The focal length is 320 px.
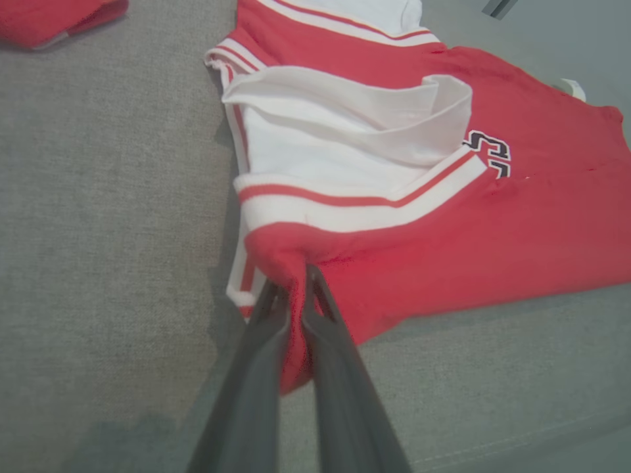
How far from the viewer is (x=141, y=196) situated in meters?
0.14

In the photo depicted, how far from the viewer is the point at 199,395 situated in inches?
4.87

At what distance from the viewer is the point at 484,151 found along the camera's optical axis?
0.24 metres

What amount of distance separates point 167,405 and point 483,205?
0.21 m

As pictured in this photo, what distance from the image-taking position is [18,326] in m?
0.11

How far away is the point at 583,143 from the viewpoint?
0.31 m

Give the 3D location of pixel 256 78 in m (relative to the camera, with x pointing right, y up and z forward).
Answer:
(-0.030, 0.080, 0.165)

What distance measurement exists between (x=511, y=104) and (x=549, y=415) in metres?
0.25

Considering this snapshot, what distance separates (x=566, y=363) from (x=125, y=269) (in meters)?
0.27

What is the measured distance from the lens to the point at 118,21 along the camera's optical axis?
6.75 inches

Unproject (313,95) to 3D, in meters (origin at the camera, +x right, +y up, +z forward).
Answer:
(-0.001, 0.076, 0.177)

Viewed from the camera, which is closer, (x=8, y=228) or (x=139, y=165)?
(x=8, y=228)

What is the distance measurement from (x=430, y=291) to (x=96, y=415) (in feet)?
0.52

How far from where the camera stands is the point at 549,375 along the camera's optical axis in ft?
0.67

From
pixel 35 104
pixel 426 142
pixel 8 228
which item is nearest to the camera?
pixel 8 228

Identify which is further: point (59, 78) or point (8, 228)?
point (59, 78)

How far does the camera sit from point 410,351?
0.17 m

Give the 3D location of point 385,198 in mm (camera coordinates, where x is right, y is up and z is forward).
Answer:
(36, 19, 169)

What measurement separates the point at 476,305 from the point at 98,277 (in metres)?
0.19

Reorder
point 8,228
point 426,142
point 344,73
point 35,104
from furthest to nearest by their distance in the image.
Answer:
point 344,73 → point 426,142 → point 35,104 → point 8,228

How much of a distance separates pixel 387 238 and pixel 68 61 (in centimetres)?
17.8

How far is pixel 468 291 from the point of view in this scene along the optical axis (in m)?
0.18

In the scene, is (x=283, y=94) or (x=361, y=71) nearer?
(x=283, y=94)
